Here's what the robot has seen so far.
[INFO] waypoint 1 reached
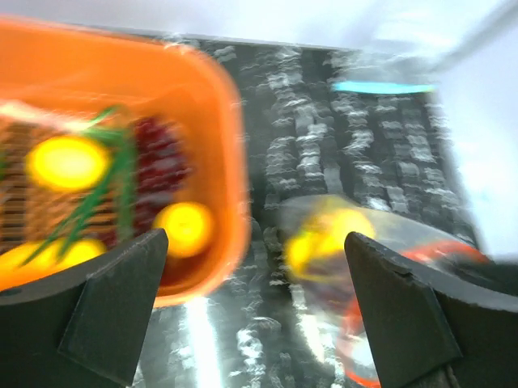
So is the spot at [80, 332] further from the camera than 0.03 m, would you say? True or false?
true
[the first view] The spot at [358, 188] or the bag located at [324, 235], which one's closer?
the bag located at [324, 235]
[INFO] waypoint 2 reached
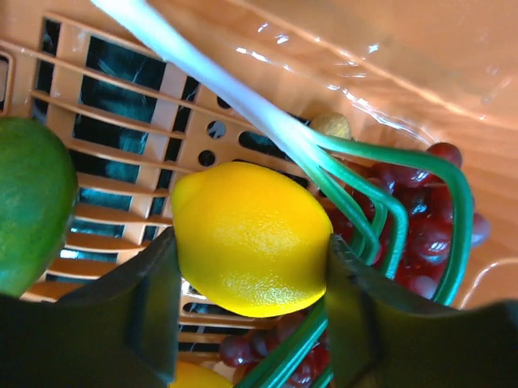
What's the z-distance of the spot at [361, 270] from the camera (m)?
0.094 m
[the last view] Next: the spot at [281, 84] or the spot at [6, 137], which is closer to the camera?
the spot at [6, 137]
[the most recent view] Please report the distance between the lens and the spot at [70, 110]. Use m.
0.136 m
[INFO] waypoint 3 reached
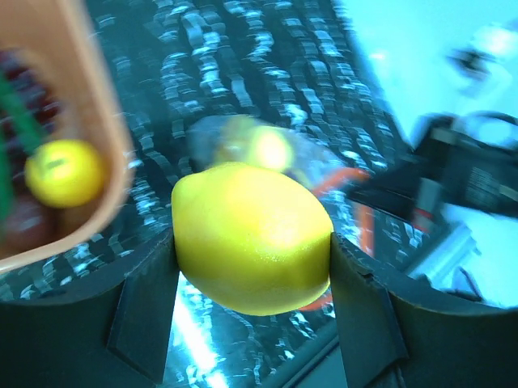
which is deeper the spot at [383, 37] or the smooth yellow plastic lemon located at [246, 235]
the spot at [383, 37]
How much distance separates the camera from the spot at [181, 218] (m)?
0.129 m
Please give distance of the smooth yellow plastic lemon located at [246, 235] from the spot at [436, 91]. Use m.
0.727 m
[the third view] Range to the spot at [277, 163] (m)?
0.404 m
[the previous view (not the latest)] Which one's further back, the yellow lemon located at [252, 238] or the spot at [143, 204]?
the spot at [143, 204]
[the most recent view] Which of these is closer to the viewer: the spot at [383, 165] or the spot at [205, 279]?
the spot at [205, 279]
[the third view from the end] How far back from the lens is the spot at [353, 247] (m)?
0.138 m
